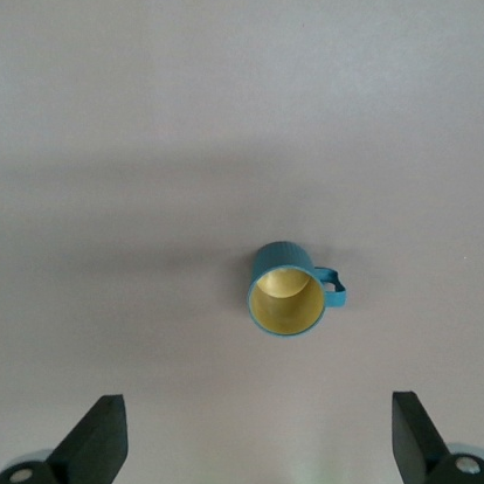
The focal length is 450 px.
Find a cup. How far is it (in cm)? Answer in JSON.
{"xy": [290, 294], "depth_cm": 56.6}
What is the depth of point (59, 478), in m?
0.112
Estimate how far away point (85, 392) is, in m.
0.592
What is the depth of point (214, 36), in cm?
48.0
